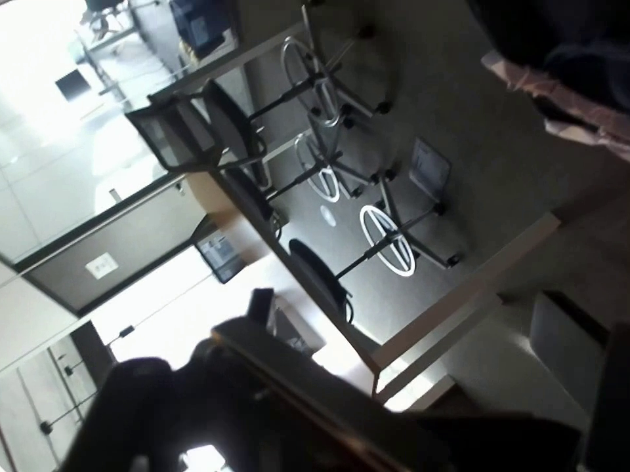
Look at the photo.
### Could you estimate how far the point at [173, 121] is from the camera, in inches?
86in

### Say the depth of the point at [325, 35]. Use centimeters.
233cm

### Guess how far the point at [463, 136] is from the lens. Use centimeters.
187cm

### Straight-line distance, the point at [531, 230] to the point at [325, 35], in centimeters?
135cm

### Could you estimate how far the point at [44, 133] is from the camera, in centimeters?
337cm

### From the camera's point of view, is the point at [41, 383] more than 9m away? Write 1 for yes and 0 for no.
0

